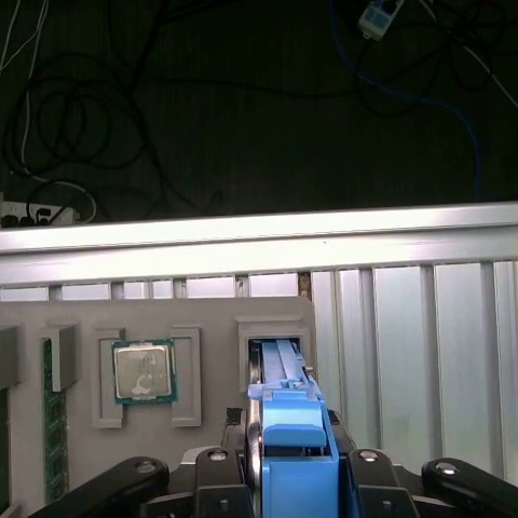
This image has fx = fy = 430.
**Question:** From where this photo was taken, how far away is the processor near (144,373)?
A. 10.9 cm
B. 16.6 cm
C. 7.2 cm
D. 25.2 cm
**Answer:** D

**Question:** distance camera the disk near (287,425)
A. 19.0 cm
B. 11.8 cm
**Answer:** B

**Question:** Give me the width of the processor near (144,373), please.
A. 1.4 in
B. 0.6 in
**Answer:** A

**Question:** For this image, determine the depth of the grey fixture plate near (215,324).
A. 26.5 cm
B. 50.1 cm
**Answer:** A

